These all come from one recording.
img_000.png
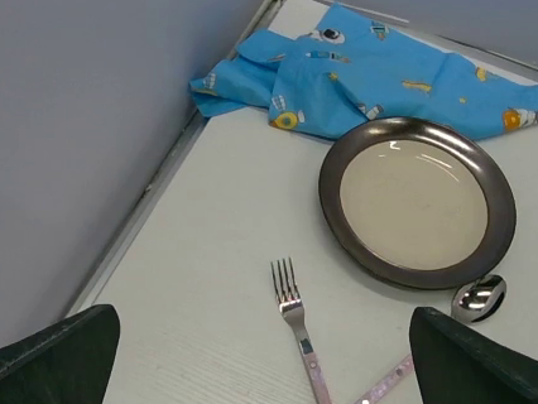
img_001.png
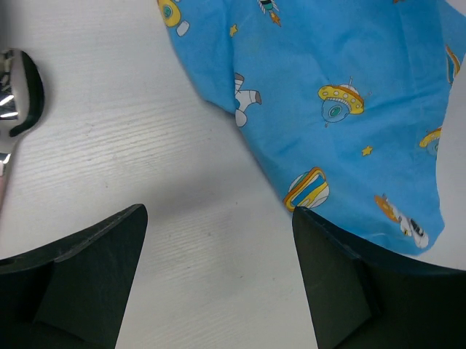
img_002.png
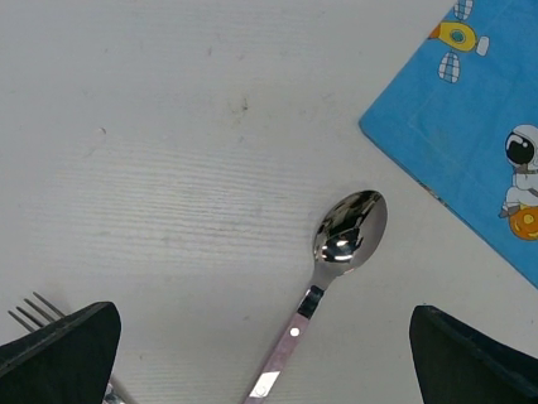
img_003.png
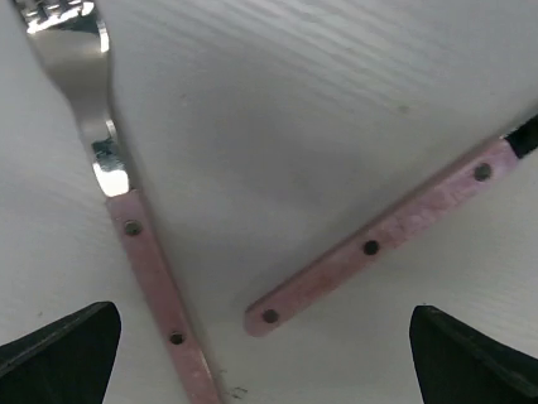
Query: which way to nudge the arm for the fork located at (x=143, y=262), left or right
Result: Left
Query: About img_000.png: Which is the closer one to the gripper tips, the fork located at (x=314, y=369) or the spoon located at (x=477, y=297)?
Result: The fork
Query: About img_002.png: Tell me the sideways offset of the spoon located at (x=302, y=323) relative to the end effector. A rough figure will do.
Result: Right: 2 centimetres
